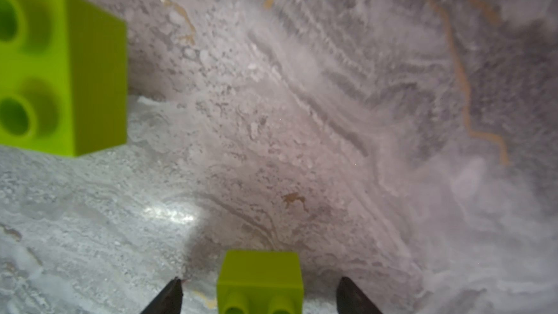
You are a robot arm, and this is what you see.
To line up with the long lime green brick at (38,48), the gripper must shift left.
